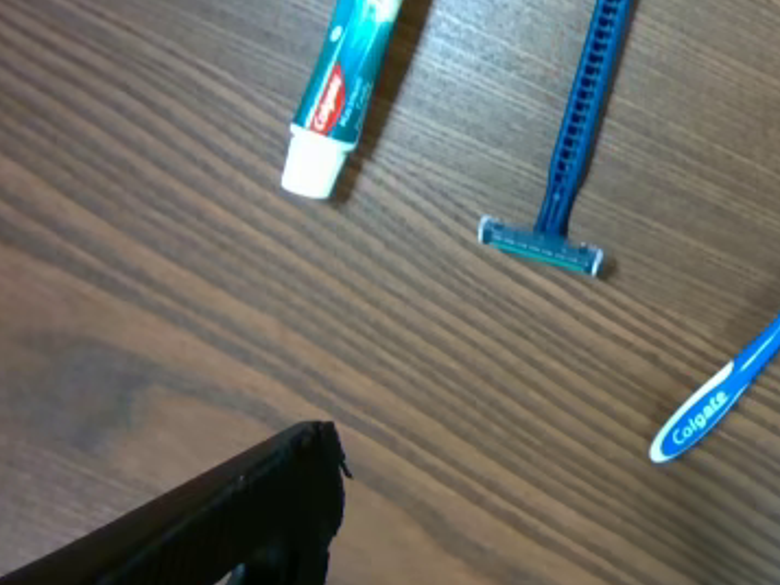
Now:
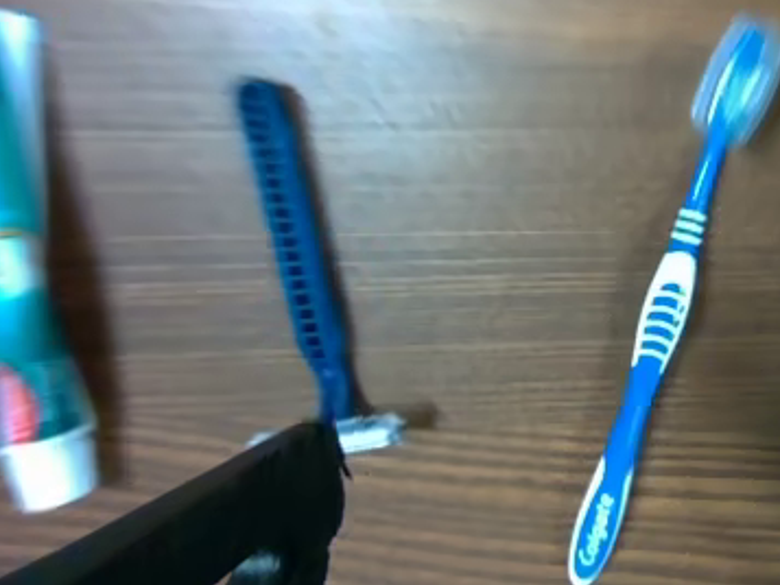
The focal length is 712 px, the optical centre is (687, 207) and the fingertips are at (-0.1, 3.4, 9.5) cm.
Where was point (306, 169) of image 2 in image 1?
[624, 37]
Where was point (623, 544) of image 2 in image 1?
[702, 444]
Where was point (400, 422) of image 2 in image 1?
[601, 261]
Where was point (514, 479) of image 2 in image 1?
[645, 350]
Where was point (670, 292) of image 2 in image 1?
out of view
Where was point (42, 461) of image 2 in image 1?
[319, 155]
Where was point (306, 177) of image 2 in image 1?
[621, 43]
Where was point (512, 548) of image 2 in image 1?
[614, 406]
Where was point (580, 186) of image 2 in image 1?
out of view
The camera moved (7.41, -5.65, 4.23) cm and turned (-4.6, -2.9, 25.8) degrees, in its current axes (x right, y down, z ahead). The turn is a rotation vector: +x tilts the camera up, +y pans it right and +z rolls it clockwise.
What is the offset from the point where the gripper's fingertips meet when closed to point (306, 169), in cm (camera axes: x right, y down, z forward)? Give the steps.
In image 1: (624, 37)
Lens distortion: small
With the camera's turn undone = (624, 37) rotated by (4.6, 2.9, -25.8) degrees = (577, 16)
Shift in x = 577 − 306 = 271 px
Pixels from centre = 577 − 687 = -110 px
Depth = (focal length × move right − pixels from centre × move ahead) ÷ shift = (712 × 7.41 − (-110) × 4.23) ÷ 271 = (5275.92 − (-465.3)) ÷ 271 = 5741.22 ÷ 271 = 21.2 cm
Right of the camera = (x − centre x) × depth ÷ focal length = (306 − 687) × 21.2 ÷ 712 = -11.3 cm
Down from the camera = (y − centre y) × depth ÷ focal length = (169 − 207) × 21.2 ÷ 712 = -1.1 cm
From the fingertips = (right, down, depth) − fingertips = (-11.3, -1.1, 21.2) − (-0.1, 3.4, 9.5) = (-11.2, -4.5, 11.7) cm
Would closing now pinch that exact spot? no
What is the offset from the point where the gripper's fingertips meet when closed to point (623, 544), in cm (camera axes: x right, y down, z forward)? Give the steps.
In image 1: (702, 444)
Lens distortion: small
With the camera's turn undone = (702, 444) rotated by (4.6, 2.9, -25.8) degrees = (824, 348)
Shift in x = 824 − 623 = 201 px
Pixels from centre = 824 − 687 = 137 px
Depth = (focal length × move right − pixels from centre × move ahead) ÷ shift = (712 × 7.41 − 137 × 4.23) ÷ 201 = (5275.92 − 579.51) ÷ 201 = 4696.41 ÷ 201 = 23.4 cm
Right of the camera = (x − centre x) × depth ÷ focal length = (623 − 687) × 23.4 ÷ 712 = -2.1 cm
Down from the camera = (y − centre y) × depth ÷ focal length = (544 − 207) × 23.4 ÷ 712 = 11.1 cm
From the fingertips = (right, down, depth) − fingertips = (-2.1, 11.1, 23.4) − (-0.1, 3.4, 9.5) = (-2.0, 7.7, 13.9) cm
Would closing now pinch that exact spot? no
